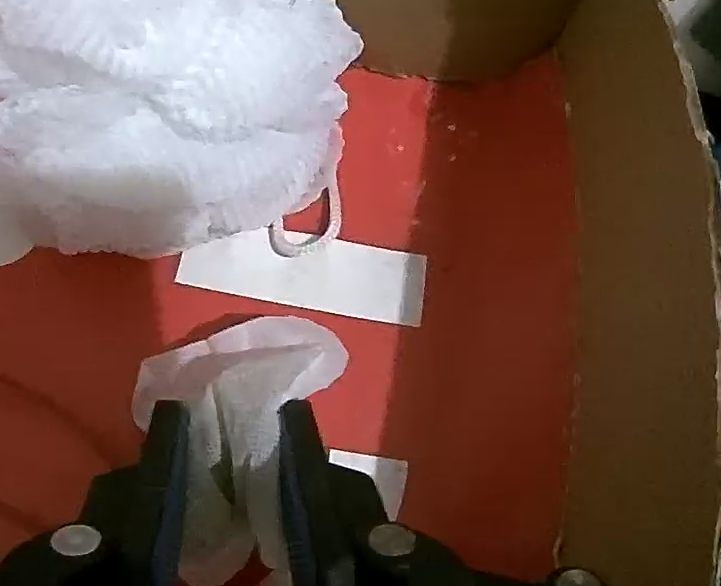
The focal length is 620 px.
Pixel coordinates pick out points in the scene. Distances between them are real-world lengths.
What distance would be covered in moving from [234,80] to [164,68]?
0.015 meters

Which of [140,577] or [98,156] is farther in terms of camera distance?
[98,156]

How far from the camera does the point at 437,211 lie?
0.570ft

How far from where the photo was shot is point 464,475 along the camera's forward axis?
0.141 meters

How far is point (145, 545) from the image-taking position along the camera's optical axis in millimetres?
75

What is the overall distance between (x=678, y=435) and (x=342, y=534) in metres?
0.056

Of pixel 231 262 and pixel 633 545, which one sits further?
pixel 231 262

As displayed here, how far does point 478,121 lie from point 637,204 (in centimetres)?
7.7

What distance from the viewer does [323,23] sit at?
0.129 m

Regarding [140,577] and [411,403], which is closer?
[140,577]

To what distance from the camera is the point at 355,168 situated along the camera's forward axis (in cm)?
17.4

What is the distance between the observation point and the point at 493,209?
0.553 ft

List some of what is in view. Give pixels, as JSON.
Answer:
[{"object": "white mesh pouf", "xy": [156, 82]}, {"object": "white mesh cloth", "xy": [248, 372]}]

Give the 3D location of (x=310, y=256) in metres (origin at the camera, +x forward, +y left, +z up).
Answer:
(0.163, 0.013, 0.010)

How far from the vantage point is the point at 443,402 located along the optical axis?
15.2 centimetres

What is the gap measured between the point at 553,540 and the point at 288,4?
0.126 metres

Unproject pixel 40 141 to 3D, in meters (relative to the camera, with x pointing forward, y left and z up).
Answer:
(0.108, 0.063, 0.030)

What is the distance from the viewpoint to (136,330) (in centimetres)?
14.6
